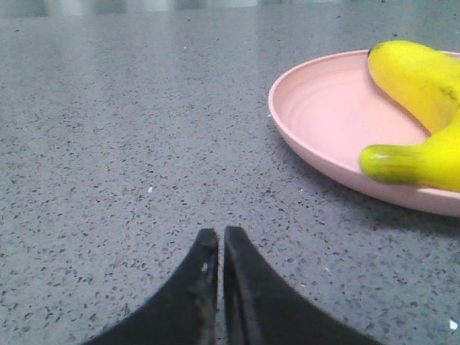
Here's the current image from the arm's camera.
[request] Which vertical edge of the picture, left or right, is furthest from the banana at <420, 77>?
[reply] Left
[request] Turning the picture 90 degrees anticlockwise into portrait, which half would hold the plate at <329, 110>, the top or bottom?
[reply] Top
